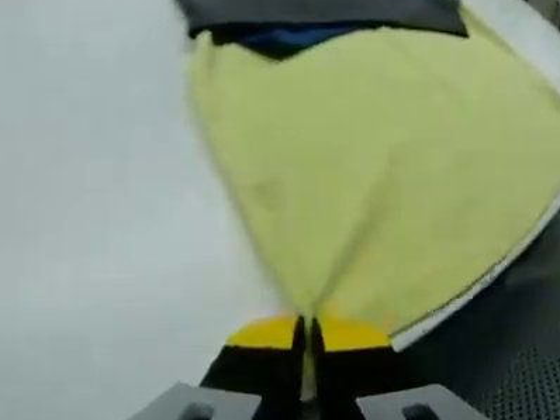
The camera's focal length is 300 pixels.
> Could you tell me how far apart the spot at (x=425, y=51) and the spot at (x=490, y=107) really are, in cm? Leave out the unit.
7.5
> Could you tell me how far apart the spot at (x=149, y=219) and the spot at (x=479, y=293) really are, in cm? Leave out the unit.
17.7
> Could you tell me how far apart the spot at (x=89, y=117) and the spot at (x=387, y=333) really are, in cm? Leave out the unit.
22.3
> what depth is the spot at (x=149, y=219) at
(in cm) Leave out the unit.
14.3
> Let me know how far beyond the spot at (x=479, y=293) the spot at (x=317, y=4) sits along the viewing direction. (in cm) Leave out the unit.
9.4
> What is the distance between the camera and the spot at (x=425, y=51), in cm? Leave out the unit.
21.1
